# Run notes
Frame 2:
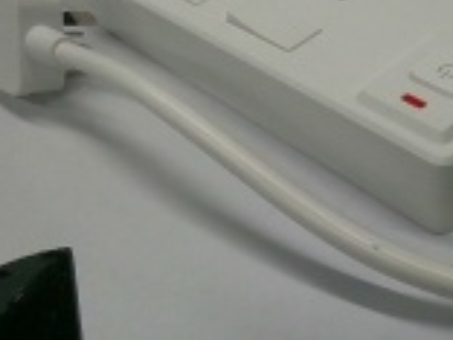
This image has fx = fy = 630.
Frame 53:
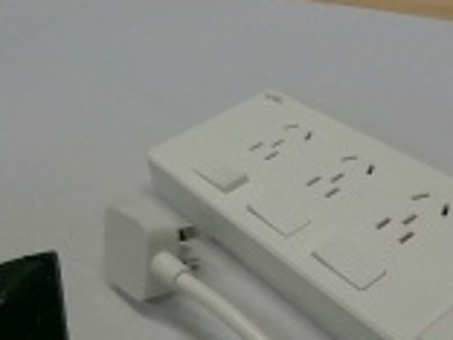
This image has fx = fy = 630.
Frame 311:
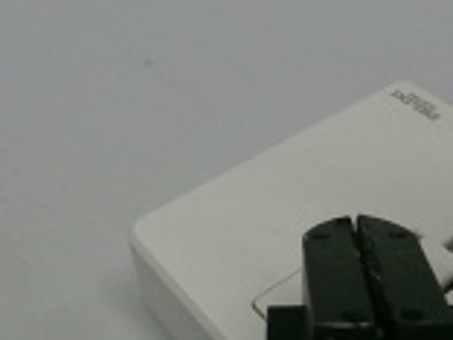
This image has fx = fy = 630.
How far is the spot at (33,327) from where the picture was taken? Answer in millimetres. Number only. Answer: 147
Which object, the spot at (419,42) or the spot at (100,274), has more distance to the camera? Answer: spot at (419,42)
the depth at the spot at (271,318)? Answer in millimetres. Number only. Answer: 86
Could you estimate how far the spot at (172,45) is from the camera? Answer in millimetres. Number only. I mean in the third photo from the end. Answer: 219
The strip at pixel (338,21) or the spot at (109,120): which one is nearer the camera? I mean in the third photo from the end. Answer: strip at pixel (338,21)
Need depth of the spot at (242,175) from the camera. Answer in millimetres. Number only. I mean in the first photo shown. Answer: 157
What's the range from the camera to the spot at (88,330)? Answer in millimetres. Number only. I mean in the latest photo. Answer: 145
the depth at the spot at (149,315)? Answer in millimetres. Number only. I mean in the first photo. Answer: 157
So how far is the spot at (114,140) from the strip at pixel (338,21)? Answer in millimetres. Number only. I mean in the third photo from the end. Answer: 79
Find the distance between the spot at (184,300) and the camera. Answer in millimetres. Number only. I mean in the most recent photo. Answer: 121
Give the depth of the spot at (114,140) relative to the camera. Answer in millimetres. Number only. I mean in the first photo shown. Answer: 210
